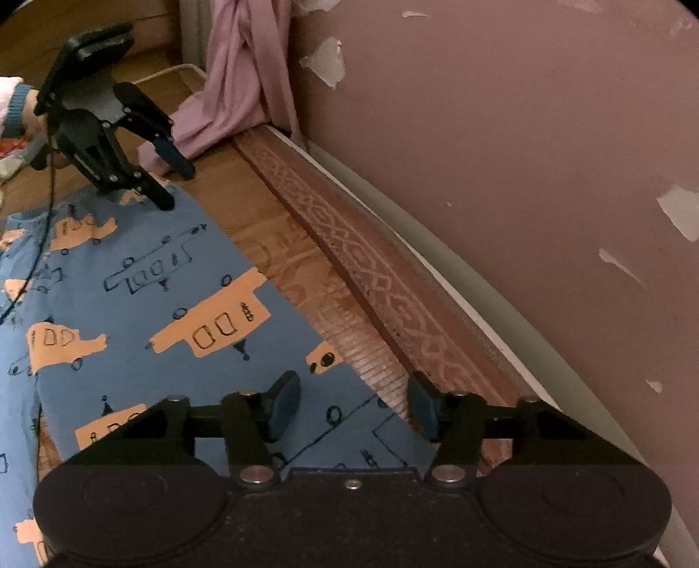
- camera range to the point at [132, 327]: 191 mm.
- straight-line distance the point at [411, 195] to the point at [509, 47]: 184 mm.
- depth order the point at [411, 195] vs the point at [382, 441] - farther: The point at [411, 195].
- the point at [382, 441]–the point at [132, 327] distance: 182 mm.
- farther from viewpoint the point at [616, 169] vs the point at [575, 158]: The point at [575, 158].
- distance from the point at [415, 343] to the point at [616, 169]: 176 mm.
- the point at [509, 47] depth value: 163 mm.
